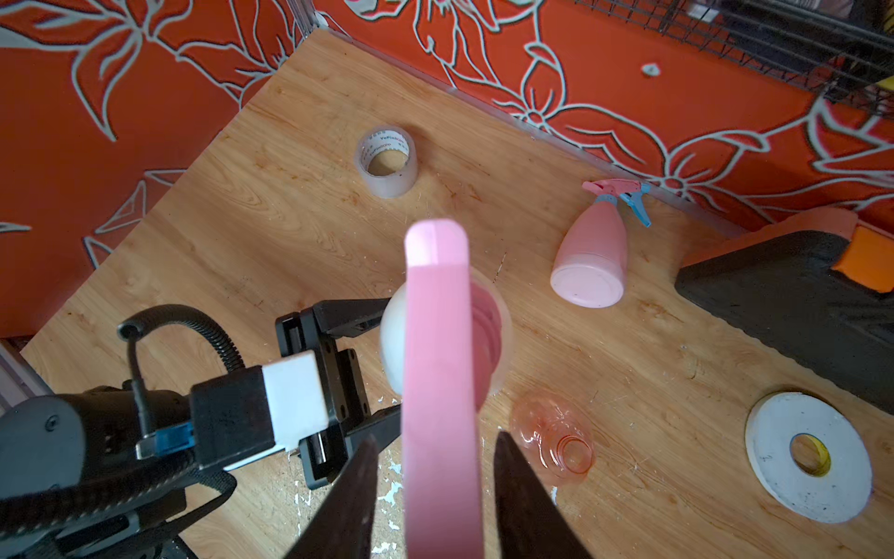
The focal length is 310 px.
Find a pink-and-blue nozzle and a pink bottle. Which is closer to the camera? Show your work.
Pink-and-blue nozzle: pixel (623, 193), depth ≈ 45.2 cm
Pink bottle: pixel (590, 251), depth ≈ 36.1 cm
Depths: 36.1 < 45.2
Closer: pink bottle
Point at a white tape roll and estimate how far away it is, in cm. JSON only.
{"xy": [807, 457], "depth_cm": 35.9}
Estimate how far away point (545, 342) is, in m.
0.42
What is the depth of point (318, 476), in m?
0.19
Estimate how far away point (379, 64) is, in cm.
57.9
